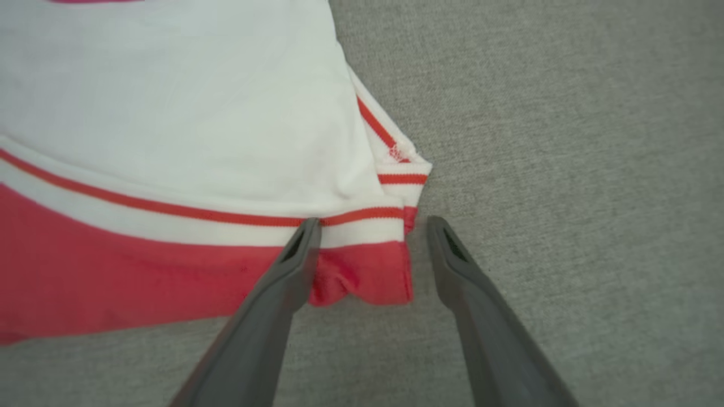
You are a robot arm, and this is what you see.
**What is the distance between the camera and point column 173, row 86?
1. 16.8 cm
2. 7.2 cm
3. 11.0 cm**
3.

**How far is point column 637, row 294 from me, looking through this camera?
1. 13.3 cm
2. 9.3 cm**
2.

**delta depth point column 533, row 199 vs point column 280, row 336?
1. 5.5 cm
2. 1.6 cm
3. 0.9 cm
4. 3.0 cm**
4.

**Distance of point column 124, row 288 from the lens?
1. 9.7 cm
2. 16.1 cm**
1.

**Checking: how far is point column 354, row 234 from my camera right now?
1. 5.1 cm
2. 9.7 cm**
2.

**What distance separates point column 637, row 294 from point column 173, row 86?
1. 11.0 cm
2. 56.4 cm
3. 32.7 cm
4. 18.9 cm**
4.

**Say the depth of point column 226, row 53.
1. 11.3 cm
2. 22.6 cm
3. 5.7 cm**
1.

